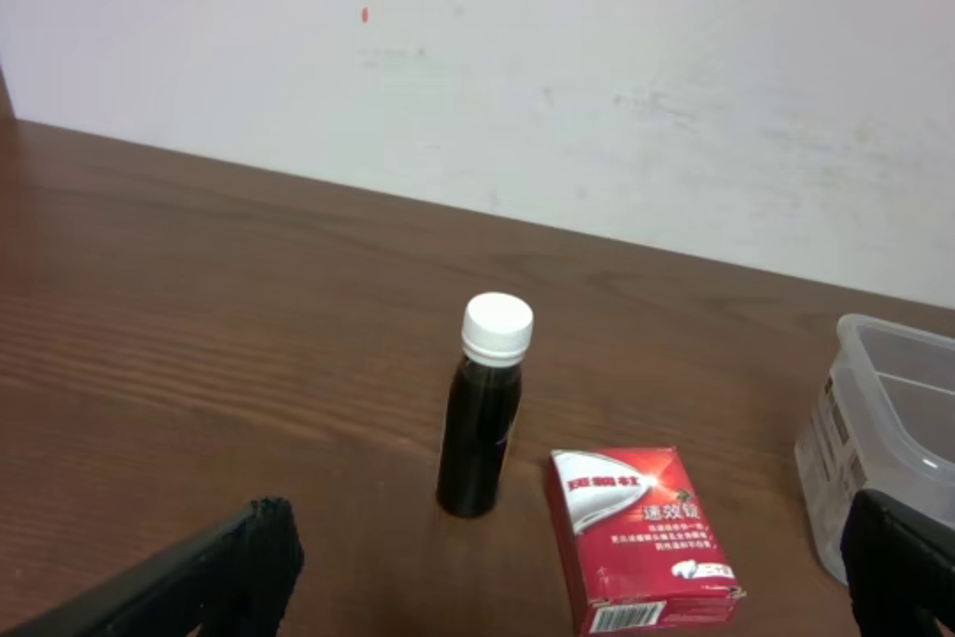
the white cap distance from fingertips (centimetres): 14.9
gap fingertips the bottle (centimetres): 15.8
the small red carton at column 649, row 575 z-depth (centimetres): 24.4
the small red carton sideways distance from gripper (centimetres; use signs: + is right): +4.0
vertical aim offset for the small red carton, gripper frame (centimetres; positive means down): +13.3
